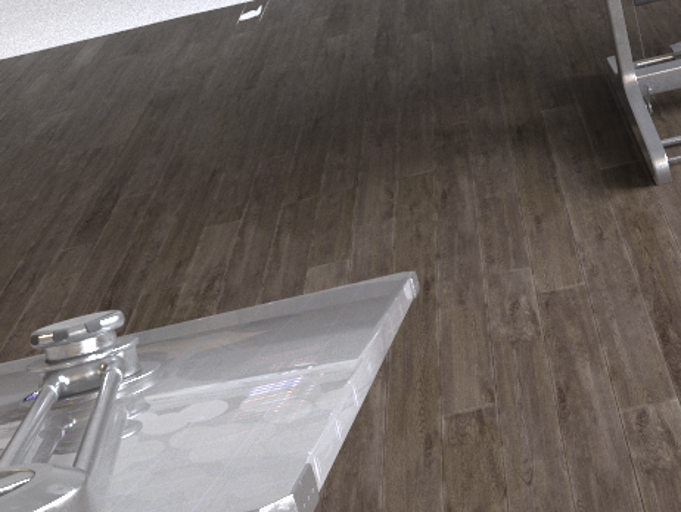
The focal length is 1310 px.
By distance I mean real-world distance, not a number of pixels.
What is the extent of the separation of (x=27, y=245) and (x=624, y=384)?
2119 millimetres

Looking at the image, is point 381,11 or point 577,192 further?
point 381,11

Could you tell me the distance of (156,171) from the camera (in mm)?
4253

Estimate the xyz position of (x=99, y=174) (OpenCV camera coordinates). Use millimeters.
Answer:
(-783, -270, 4383)

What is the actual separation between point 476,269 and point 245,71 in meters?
2.27

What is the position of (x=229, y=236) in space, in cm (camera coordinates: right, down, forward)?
(-30, -5, 360)

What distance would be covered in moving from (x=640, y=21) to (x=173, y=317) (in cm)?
203

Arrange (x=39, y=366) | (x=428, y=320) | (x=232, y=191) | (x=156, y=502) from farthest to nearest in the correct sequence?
(x=232, y=191) > (x=428, y=320) > (x=39, y=366) > (x=156, y=502)

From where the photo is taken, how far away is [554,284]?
2.85 m

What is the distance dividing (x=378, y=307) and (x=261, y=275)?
1.91 m

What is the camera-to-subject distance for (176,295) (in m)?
3.35

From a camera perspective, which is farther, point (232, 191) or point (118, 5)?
point (118, 5)

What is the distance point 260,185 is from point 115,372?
2.67 metres

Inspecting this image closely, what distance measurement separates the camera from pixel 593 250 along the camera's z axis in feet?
9.65

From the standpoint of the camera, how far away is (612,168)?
10.9ft

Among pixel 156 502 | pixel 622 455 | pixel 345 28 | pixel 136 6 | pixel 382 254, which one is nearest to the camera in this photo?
pixel 156 502

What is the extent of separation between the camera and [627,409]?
7.72ft

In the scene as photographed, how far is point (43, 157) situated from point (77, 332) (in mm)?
3534

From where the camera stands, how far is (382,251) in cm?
325

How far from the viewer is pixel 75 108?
5.20 metres

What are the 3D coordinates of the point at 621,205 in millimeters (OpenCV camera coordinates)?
(677, -119, 3109)

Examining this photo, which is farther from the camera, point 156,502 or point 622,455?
point 622,455

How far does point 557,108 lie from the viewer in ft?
12.5
